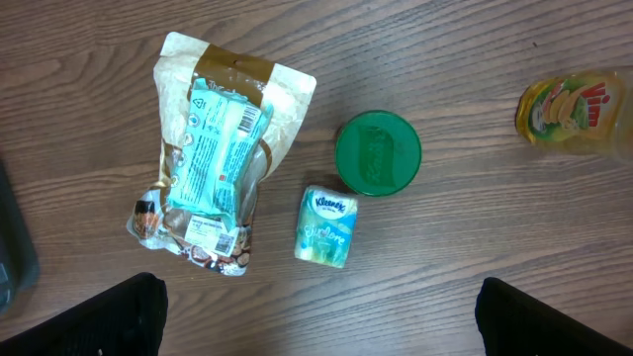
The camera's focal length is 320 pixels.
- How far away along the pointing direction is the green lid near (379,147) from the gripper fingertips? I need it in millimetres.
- Roughly 156mm.
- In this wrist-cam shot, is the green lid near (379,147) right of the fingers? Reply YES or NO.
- YES.
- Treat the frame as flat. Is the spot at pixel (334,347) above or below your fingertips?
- Below.
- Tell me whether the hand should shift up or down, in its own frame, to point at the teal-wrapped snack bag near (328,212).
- Down.
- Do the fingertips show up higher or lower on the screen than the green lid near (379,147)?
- Lower.
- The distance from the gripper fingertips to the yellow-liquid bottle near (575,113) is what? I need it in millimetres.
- Roughly 242mm.
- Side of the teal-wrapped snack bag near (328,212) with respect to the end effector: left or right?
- Right.
